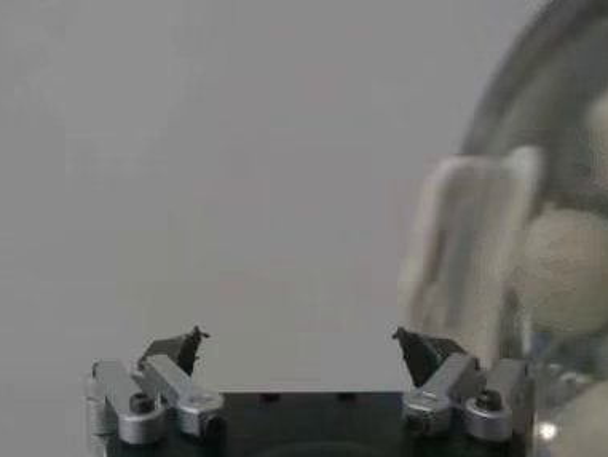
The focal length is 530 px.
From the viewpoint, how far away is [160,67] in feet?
1.69

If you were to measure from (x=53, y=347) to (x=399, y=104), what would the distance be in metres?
0.42

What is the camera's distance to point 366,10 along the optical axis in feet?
1.79

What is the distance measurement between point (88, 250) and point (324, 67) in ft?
0.98

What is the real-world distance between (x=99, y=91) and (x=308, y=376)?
354mm

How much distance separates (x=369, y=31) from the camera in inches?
21.47

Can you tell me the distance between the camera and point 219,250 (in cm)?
52.4

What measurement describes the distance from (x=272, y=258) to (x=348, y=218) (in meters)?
0.09

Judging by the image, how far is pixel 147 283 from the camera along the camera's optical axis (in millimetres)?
513

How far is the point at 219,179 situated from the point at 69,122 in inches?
6.20

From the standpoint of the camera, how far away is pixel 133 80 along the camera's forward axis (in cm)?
51.2

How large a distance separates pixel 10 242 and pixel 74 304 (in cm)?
8.6

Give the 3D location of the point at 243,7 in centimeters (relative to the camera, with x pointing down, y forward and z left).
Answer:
(-22.5, 52.8, 6.3)

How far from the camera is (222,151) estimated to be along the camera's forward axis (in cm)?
52.6

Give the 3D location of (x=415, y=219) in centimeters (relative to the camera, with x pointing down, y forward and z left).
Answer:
(-0.9, 55.4, -11.5)

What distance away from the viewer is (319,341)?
541mm

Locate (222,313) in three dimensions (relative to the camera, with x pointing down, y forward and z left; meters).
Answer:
(0.085, 0.525, 0.082)

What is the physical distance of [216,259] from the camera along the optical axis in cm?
52.3
